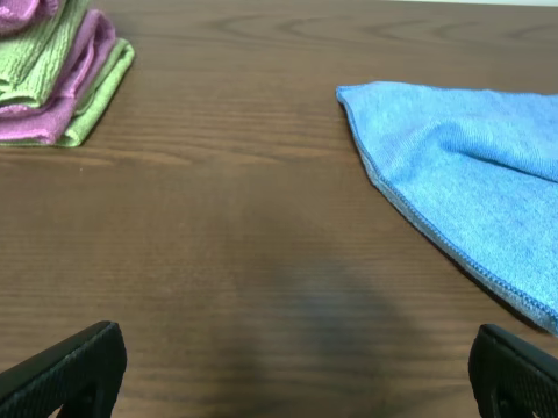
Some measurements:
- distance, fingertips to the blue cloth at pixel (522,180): 286 millimetres.
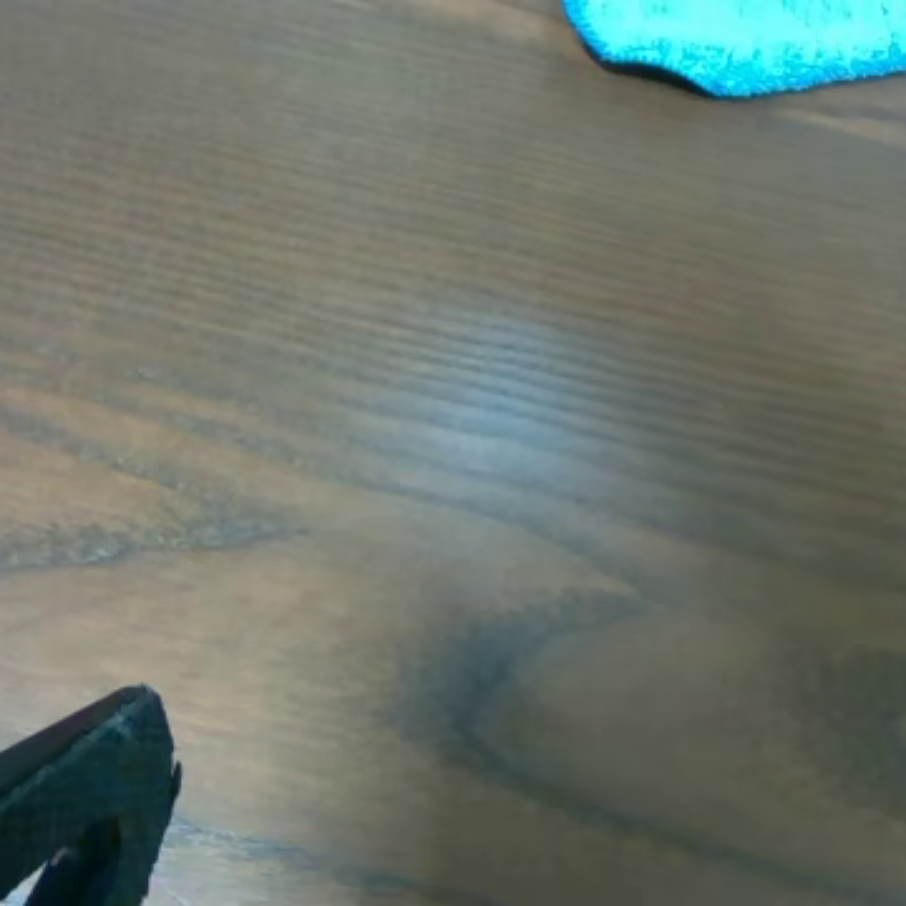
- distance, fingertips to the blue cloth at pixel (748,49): 248 millimetres.
